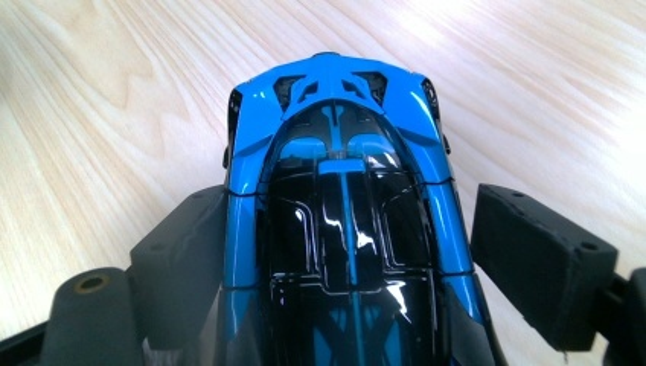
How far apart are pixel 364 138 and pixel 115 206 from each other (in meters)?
0.13

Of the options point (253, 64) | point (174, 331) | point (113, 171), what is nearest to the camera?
point (174, 331)

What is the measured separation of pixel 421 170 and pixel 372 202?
0.050 feet

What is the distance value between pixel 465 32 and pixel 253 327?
0.19 m

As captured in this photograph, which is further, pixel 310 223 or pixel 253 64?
pixel 253 64

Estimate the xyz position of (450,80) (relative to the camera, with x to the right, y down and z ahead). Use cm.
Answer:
(6.8, -5.4, 17.5)

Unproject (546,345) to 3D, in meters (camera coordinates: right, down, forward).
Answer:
(0.082, 0.060, 0.121)

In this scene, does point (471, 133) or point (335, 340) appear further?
point (471, 133)

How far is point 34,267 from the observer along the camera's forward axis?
14.0 cm

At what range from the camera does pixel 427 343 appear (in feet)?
0.23

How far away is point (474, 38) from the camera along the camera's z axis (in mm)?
187

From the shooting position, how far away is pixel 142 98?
17.8 centimetres

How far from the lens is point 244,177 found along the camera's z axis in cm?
8.2

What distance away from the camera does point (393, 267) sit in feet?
0.24

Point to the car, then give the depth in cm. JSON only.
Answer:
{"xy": [343, 200], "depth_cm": 7.6}

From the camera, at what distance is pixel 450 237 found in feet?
0.25

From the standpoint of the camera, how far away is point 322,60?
95 millimetres
